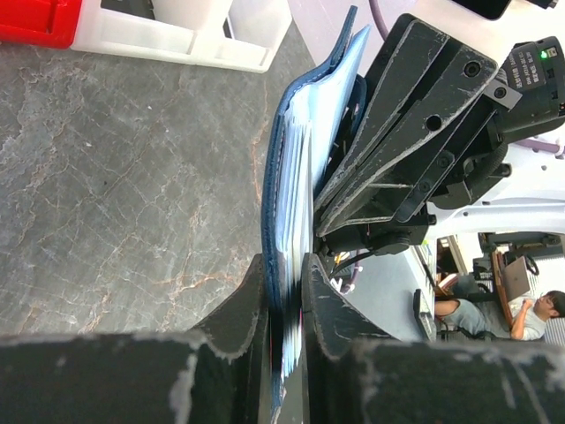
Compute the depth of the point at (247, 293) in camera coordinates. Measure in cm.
Looks like 10.2 cm.
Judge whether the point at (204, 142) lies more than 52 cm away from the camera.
No.
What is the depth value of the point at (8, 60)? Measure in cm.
23.9 cm.
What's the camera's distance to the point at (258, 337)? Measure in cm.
It's 7.2 cm away.
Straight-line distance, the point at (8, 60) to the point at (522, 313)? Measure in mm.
3521 mm or so.
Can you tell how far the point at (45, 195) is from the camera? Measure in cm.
The depth is 24.1 cm.
